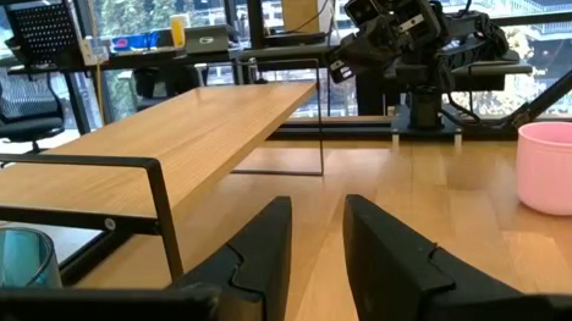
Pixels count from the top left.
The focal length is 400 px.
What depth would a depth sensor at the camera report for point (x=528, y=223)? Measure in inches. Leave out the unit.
17.1
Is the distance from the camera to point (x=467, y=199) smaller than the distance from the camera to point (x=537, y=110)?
Yep.
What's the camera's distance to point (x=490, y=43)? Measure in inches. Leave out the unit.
32.7
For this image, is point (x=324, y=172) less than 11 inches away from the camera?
Nope.
